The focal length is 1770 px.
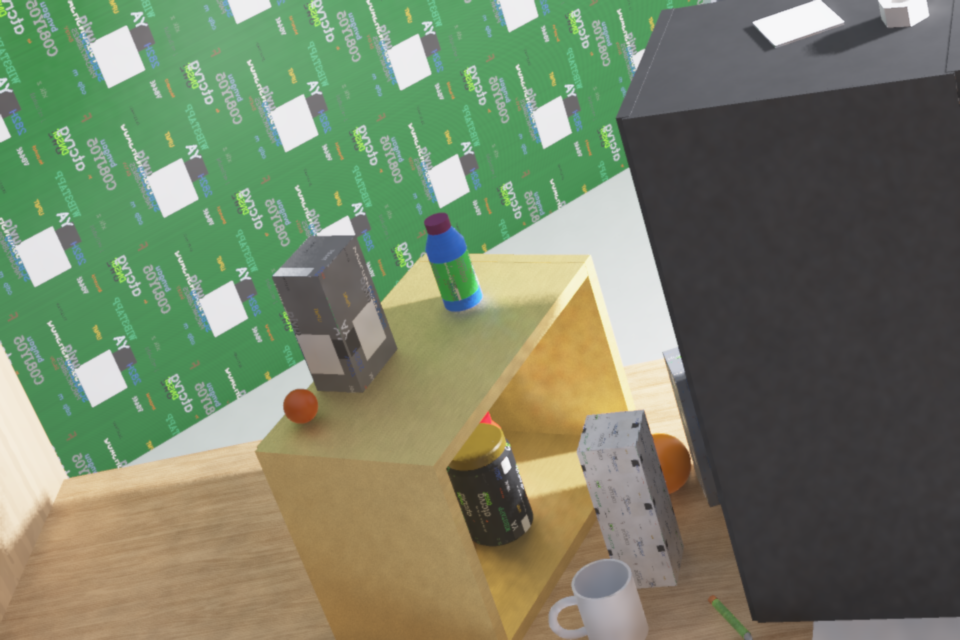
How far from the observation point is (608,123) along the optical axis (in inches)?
181.48

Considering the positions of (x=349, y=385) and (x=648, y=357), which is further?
(x=648, y=357)

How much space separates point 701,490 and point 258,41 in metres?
2.160

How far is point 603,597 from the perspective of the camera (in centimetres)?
191.9

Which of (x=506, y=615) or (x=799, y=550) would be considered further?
(x=506, y=615)

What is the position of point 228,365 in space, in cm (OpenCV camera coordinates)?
(-59.7, 10.8, 420.4)

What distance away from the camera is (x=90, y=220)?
12.812 feet

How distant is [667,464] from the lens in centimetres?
213.3

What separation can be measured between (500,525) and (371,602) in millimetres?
191

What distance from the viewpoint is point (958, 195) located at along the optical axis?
1582mm

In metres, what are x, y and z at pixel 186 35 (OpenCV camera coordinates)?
(-0.646, -0.627, 3.900)

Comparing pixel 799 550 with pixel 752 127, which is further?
pixel 799 550

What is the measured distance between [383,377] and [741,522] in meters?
0.448

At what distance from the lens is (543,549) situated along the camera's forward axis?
83.62 inches

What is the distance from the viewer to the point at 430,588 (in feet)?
6.489

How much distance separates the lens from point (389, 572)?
1.995 metres

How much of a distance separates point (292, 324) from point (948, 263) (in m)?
0.748
